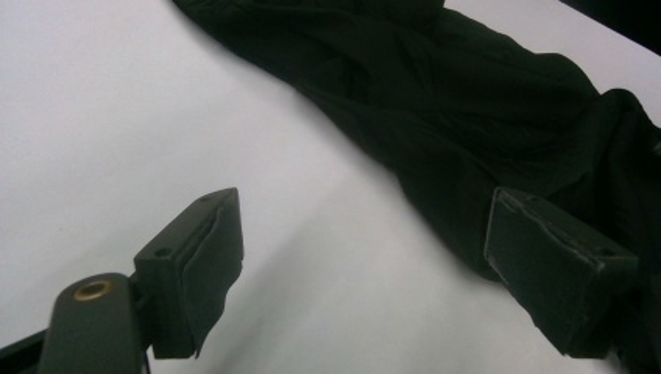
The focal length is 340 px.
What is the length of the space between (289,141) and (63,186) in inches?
4.01

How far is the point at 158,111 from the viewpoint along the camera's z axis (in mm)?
173

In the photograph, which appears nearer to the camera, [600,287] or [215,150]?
[600,287]

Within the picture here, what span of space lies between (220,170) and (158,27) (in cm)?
11.5

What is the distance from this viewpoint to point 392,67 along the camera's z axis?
0.214 meters

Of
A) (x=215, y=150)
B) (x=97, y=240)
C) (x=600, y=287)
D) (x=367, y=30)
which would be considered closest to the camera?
(x=600, y=287)

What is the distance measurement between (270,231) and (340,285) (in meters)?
0.039

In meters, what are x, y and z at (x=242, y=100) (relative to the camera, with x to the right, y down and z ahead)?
(-0.050, -0.049, 0.190)

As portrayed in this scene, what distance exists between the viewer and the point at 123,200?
144mm

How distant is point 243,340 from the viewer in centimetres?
12.5

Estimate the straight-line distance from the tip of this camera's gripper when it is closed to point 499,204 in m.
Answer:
0.043

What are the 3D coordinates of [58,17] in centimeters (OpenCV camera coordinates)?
(-15.6, -9.7, 19.3)

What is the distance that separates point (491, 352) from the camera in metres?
0.144

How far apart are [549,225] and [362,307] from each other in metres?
0.087

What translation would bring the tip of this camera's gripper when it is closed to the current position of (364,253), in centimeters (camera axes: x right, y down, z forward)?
(0.6, 2.3, 4.2)

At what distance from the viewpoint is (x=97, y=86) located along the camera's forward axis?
0.172m

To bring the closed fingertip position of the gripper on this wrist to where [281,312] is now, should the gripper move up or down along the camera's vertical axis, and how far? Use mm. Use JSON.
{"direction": "down", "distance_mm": 42}

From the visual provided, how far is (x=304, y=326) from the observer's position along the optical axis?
0.133 meters

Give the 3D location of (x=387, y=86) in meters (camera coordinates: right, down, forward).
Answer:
(0.035, -0.063, 0.210)

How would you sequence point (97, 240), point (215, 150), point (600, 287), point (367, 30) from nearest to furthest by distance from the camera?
1. point (600, 287)
2. point (97, 240)
3. point (215, 150)
4. point (367, 30)

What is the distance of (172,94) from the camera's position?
18.1cm

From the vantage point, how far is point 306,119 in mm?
193

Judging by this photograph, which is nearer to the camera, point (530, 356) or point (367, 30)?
point (530, 356)

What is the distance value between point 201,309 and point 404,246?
4.31 inches

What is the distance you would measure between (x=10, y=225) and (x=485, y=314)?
19.9 cm

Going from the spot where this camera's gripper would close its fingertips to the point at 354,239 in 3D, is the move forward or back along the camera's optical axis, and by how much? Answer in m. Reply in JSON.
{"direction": "forward", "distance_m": 0.045}

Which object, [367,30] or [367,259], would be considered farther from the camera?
[367,30]
